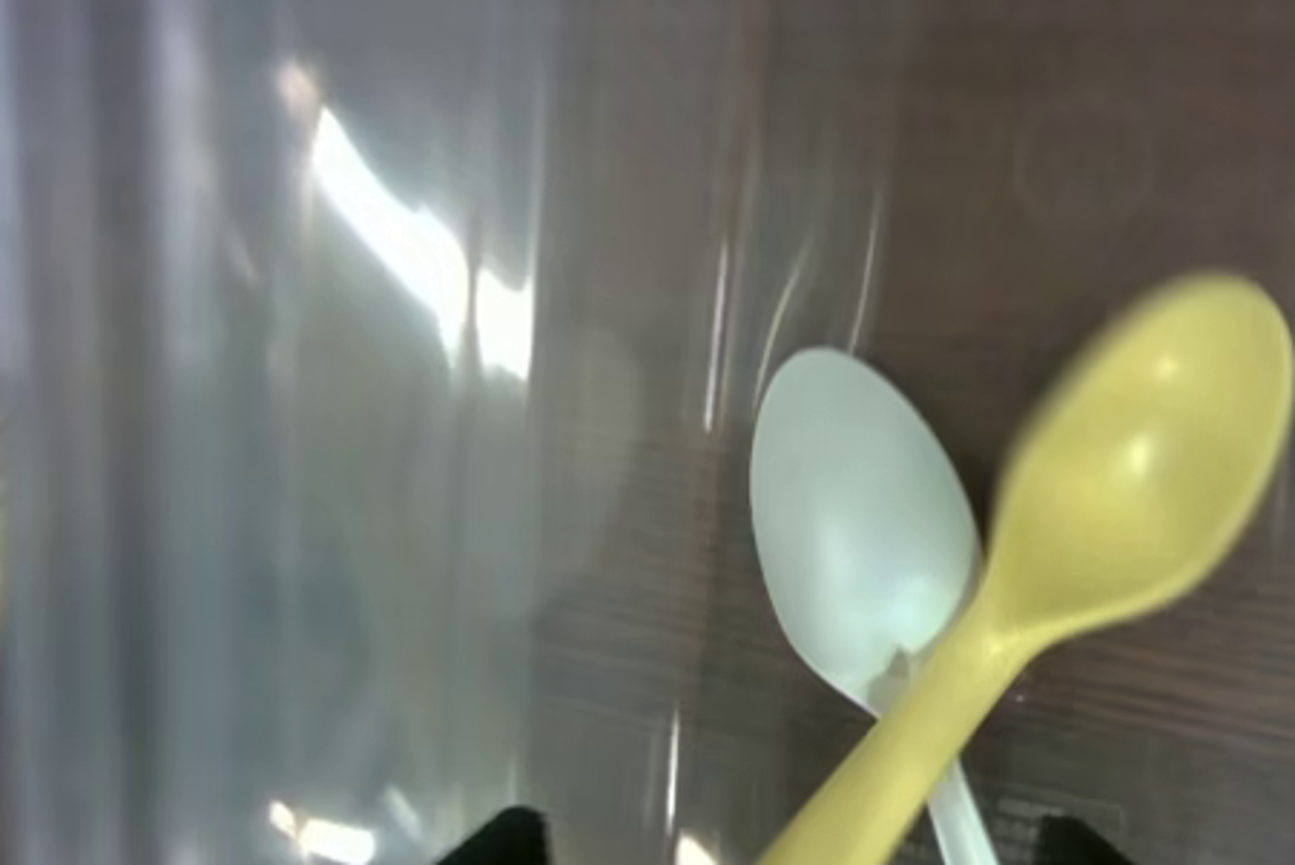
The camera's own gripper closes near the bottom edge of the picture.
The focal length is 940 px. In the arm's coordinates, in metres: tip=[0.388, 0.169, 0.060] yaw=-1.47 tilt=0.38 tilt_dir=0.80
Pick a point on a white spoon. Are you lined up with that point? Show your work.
White spoon: pixel (865, 527)
Where the gripper would land: (882, 679)
Error right in the image ≈ -0.005 m
Error up in the image ≈ 0.025 m
Image right, in the arm's axes = (cos(yaw), sin(yaw)) = (cos(-1.47), sin(-1.47)) = (0.101, -0.995)
Image up, in the arm's axes = (-sin(yaw), cos(yaw)) = (0.995, 0.101)
Move = error right × image right + error up × image up = -0.005 × (0.101, -0.995) + 0.025 × (0.995, 0.101) = (0.024, 0.008) m
Target = tip + move = (0.388, 0.169) + (0.024, 0.008) = (0.412, 0.177) m
Distance to move = √(0.024² + 0.008²) = 0.025 m
Lined up (within 0.02 m)? 0.025 ≥ 0.02, so no
